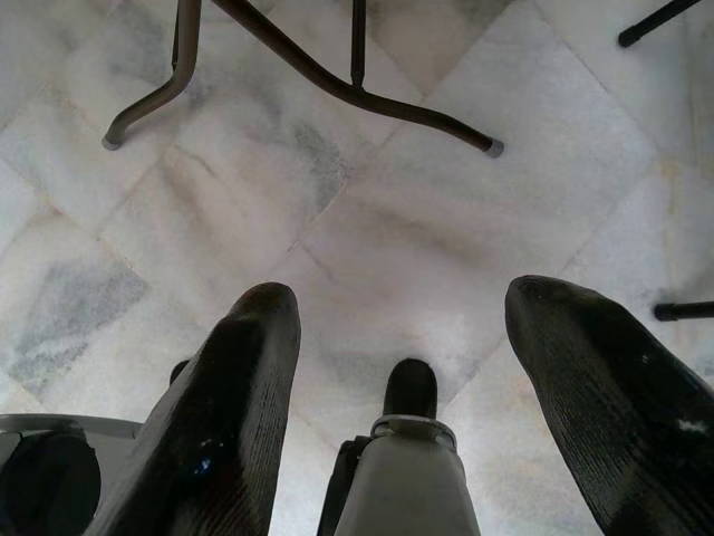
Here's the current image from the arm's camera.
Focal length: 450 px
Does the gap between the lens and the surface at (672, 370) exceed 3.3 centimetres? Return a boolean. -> true
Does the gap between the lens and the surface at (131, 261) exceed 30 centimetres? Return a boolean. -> true
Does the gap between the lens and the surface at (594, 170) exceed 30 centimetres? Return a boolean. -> true
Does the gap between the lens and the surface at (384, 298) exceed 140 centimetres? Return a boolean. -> false
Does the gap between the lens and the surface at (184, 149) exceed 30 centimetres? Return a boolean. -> true
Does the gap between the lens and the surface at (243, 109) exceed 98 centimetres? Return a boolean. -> false
